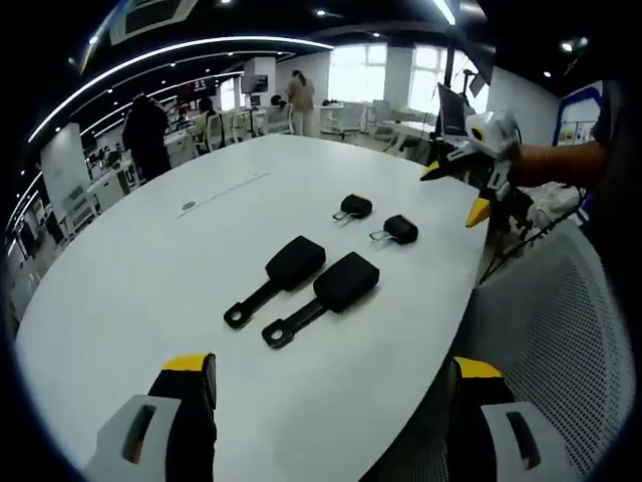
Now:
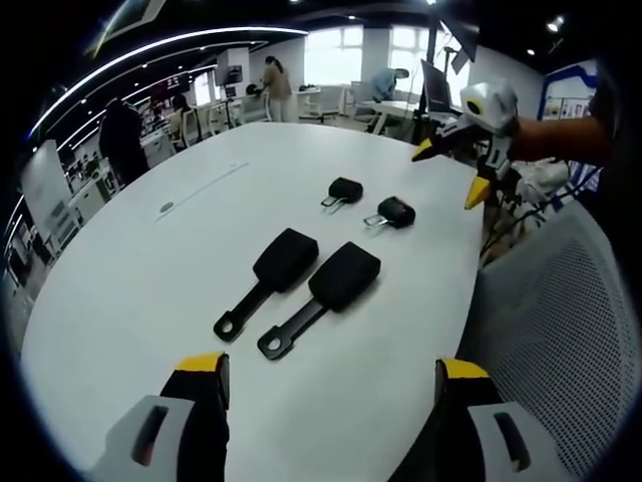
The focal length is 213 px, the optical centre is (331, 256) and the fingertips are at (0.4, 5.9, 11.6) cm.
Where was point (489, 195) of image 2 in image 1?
[489, 215]
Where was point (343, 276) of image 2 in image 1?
[345, 281]
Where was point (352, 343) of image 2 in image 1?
[348, 341]
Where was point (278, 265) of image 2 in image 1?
[288, 267]
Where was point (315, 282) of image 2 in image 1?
[319, 284]
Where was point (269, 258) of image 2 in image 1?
[280, 260]
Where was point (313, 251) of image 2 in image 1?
[321, 257]
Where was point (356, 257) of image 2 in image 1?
[358, 265]
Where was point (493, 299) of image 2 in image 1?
[485, 311]
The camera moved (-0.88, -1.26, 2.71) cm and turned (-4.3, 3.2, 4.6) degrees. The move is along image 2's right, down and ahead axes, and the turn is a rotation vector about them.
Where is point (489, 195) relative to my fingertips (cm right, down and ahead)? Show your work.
Same point in image 1: (489, 215)
Lens distortion: too large to triangulate
Estimated depth ≈ 21.4 cm
Right of the camera ≈ 20.5 cm
Down from the camera ≈ -7.9 cm
From the fingertips = (right, down, depth) - fingertips = (20.5, -7.9, 21.4) - (0.4, 5.9, 11.6) = (20.1, -13.8, 9.8) cm
Between the fingers? no
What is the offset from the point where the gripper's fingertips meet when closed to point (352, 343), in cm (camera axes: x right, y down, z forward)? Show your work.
Same point in image 1: (348, 341)
Lens distortion: small
With the camera's turn undone = (348, 341) rotated by (4.3, -3.2, -4.6) degrees = (342, 322)
Disparity in y = 322 - 343 = -21 px
Pixels from centre = 322 - 256 = 66 px
Depth = (focal length * move down - pixels from centre * move ahead) / disparity = (213 * (-1.26) - 66 * 2.71) / (-21) = (-268.38 - 178.86) / (-21) = -447.24 / (-21) = 21.3 cm
Right of the camera ≈ 2.2 cm
Down from the camera ≈ 9.3 cm
From the fingertips = (right, down, depth) - fingertips = (2.2, 9.3, 21.3) - (0.4, 5.9, 11.6) = (1.8, 3.4, 9.7) cm
Between the fingers? no
